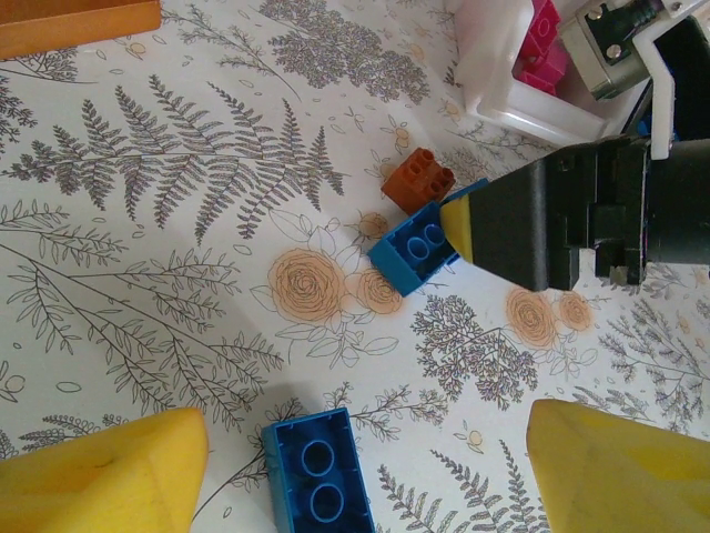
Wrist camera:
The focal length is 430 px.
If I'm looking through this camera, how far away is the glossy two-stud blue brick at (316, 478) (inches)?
6.5 in

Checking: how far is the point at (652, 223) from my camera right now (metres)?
0.182 m

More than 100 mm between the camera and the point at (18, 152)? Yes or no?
yes

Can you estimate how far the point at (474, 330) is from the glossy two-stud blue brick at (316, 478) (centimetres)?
12.7 cm

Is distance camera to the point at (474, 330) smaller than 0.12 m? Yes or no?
no

